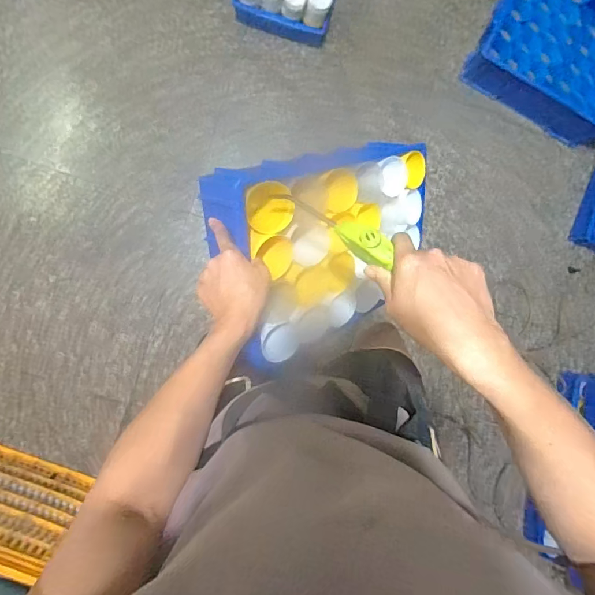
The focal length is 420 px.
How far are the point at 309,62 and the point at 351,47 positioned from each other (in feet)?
0.453

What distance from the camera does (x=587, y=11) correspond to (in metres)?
1.157

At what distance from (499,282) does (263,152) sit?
0.846m

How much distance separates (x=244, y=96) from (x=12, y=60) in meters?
0.679

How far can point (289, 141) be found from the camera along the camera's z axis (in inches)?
50.87

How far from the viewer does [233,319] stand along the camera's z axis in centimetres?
44.8

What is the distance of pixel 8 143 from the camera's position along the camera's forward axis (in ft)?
3.950

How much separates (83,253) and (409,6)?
124.8 centimetres

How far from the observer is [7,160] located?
47.23 inches

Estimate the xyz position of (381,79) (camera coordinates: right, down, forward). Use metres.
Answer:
(0.261, -0.678, 1.250)

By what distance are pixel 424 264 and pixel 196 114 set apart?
110.0 cm

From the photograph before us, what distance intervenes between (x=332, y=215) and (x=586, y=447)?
1.325ft

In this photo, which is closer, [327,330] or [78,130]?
[327,330]

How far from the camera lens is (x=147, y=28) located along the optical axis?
1239 mm

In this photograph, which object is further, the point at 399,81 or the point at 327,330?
the point at 399,81

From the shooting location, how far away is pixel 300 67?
1.249 metres

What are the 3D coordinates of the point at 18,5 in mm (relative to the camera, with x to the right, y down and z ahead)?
(-826, -874, 1225)

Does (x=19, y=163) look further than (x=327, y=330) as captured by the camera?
Yes

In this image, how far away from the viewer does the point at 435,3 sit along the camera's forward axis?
1260 mm

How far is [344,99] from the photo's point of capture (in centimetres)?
126.8

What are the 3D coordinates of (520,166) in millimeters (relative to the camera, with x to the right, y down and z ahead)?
(709, -422, 1291)
